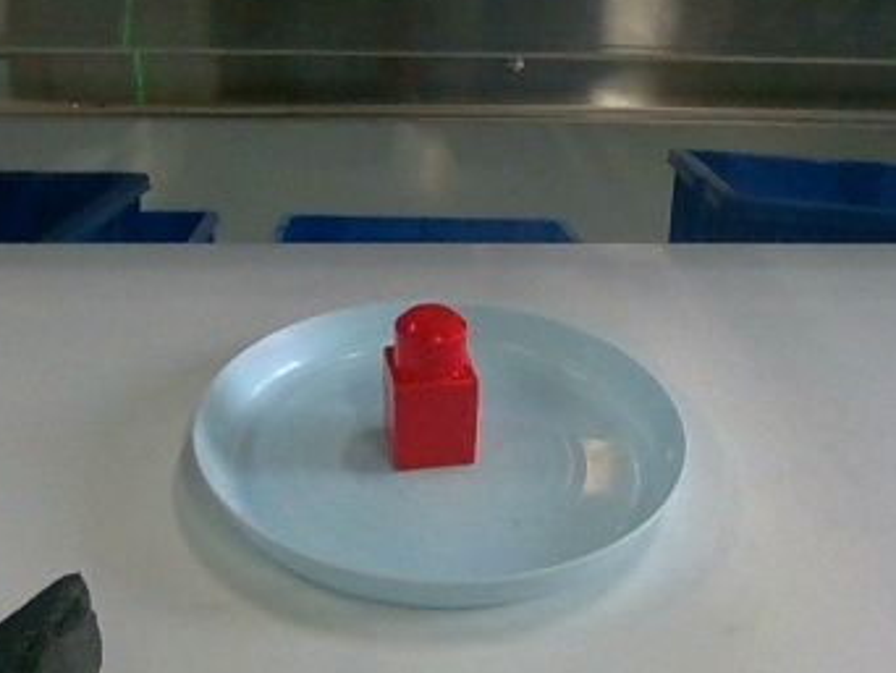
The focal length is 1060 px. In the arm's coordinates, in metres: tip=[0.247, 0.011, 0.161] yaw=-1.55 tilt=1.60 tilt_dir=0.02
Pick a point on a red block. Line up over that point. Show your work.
Red block: at (433, 394)
Where the gripper would land: below the picture
Gap right in the picture ≈ -0.011 m
Gap up in the picture ≈ 0.256 m
Picture right, in the arm's axes = (cos(yaw), sin(yaw)) = (cos(-1.55), sin(-1.55)) = (0.021, -1.000)
Picture up, in the arm's axes = (-sin(yaw), cos(yaw)) = (1.000, 0.021)
Move = gap right · picture right + gap up · picture up = -0.011 · (0.021, -1.000) + 0.256 · (1.000, 0.021) = (0.256, 0.016) m
Goal = tip + move = (0.247, 0.011) + (0.256, 0.016) = (0.503, 0.027) m
Length of the move = √(0.256² + 0.016²) = 0.256 m
Already lined up (within 0.02 m)? 0.256 ≥ 0.02, so no
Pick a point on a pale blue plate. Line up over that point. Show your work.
Pale blue plate: at (577, 477)
Where the gripper would land: below the picture
Gap right in the picture ≈ 0.044 m
Gap up in the picture ≈ 0.255 m
Picture right, in the arm's axes = (cos(yaw), sin(yaw)) = (cos(-1.55), sin(-1.55)) = (0.021, -1.000)
Picture up, in the arm's axes = (-sin(yaw), cos(yaw)) = (1.000, 0.021)
Move = gap right · picture right + gap up · picture up = 0.044 · (0.021, -1.000) + 0.255 · (1.000, 0.021) = (0.256, -0.039) m
Goal = tip + move = (0.247, 0.011) + (0.256, -0.039) = (0.503, -0.028) m
Length of the move = √(0.256² + (-0.039)²) = 0.259 m
Already lined up (within 0.02 m)? 0.259 ≥ 0.02, so no
